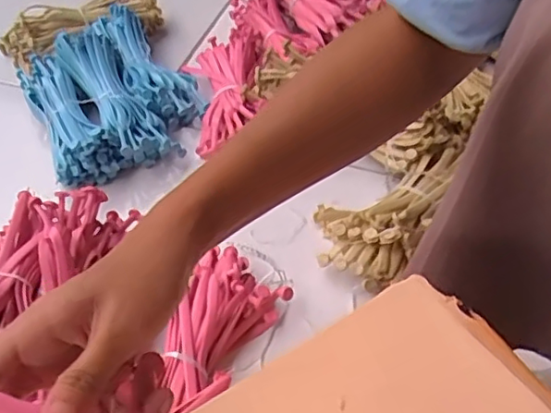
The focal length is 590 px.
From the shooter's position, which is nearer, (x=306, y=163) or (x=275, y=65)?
(x=306, y=163)

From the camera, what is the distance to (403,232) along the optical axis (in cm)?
57.0

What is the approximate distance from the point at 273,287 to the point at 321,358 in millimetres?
321

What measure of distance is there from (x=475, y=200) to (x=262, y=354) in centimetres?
27.3

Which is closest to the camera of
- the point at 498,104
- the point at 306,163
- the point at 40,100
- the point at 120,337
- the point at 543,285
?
the point at 120,337

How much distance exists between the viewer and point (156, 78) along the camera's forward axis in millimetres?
712

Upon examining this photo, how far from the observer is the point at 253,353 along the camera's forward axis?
52.8 centimetres

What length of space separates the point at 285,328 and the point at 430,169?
0.725 ft

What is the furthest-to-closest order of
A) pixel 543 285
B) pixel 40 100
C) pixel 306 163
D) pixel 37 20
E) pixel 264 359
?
pixel 37 20 > pixel 40 100 > pixel 264 359 > pixel 543 285 > pixel 306 163

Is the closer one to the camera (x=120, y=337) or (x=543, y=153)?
(x=120, y=337)

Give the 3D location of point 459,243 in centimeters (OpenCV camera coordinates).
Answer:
(9.7, 2.1, 34.3)

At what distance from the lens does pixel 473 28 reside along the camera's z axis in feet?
1.038

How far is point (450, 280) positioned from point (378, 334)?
107mm

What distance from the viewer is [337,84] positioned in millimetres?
335

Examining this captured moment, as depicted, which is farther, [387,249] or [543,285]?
[387,249]

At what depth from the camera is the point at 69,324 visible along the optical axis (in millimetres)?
229

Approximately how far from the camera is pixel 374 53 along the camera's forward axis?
343 mm

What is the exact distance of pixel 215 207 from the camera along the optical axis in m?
0.286

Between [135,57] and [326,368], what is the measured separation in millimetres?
573

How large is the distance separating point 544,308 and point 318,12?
1.568ft

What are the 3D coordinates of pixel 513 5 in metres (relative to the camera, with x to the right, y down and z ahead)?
(0.105, -0.091, 0.300)

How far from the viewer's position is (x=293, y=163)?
315mm

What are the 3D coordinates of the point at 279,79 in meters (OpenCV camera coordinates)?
(0.001, -0.142, 0.690)
